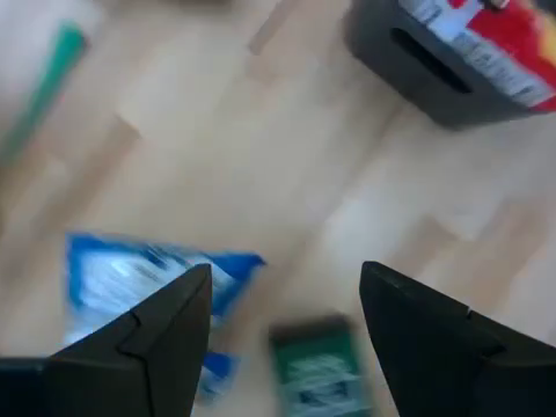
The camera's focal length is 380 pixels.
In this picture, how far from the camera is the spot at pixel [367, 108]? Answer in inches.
11.0 inches.
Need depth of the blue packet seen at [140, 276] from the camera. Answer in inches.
8.9 inches.
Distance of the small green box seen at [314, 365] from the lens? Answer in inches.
9.5 inches.
